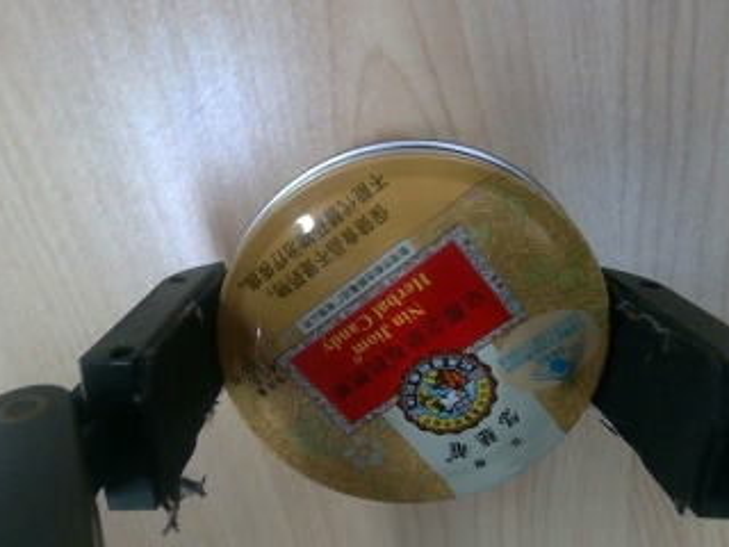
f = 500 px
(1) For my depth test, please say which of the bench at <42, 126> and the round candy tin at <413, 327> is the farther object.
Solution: The bench is farther.
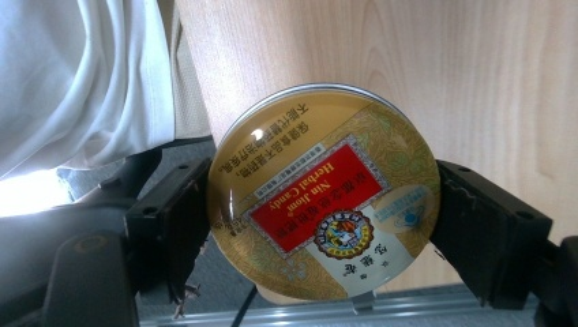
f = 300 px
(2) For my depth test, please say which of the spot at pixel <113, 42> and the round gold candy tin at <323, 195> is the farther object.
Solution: The spot at pixel <113, 42> is farther.
